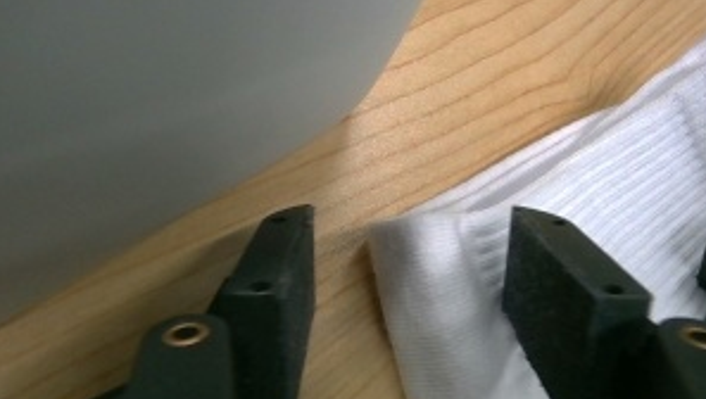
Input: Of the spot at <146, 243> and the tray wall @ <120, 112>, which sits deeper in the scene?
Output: The spot at <146, 243> lies farther out.
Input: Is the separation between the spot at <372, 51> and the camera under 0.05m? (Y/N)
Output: N
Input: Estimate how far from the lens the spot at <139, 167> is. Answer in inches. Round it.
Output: It's roughly 3in from the lens.
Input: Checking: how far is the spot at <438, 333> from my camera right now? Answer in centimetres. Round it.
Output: The camera is 9cm from the spot at <438, 333>.
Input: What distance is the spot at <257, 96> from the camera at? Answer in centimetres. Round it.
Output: The camera is 8cm from the spot at <257, 96>.
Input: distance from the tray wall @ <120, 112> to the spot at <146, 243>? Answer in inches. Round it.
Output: I get 2in.
